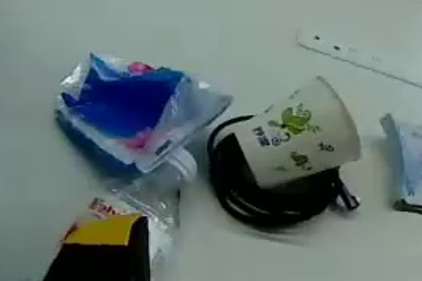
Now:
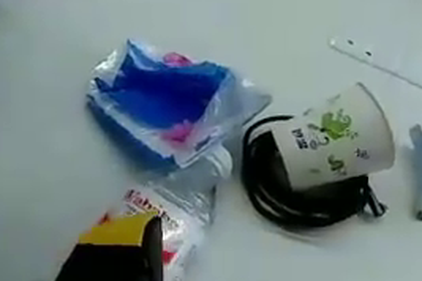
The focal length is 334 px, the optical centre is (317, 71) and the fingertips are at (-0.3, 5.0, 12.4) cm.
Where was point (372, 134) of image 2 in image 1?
[334, 126]
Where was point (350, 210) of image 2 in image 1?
[322, 205]
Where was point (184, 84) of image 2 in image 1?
[146, 92]
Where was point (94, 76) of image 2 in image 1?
[60, 91]
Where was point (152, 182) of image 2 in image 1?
[117, 189]
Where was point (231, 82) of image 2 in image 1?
[186, 86]
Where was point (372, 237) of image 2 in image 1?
[347, 230]
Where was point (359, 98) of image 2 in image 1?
[319, 92]
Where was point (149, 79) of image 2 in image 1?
[113, 90]
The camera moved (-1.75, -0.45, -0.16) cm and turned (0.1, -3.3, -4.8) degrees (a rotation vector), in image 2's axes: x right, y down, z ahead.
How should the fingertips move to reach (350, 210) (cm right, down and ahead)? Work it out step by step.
Match in image 1: (322, 205)
Lens distortion: too large to triangulate
Depth by eye ~ 24.9 cm
Right of the camera ~ 2.6 cm
Down from the camera ~ 11.1 cm
From the fingertips = (right, down, depth) - fingertips = (2.6, 11.1, 24.9) - (-0.3, 5.0, 12.4) = (2.9, 6.1, 12.5) cm
If I closed now, would that point be between the fingertips? no
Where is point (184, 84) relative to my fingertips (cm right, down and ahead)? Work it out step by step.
Match in image 1: (146, 92)
Lens distortion: too large to triangulate
Depth by eye ~ 22.2 cm
Right of the camera ~ -9.4 cm
Down from the camera ~ 0.9 cm
From the fingertips = (right, down, depth) - fingertips = (-9.4, 0.9, 22.2) - (-0.3, 5.0, 12.4) = (-9.1, -4.1, 9.8) cm
If I closed now, would that point be between the fingertips? no
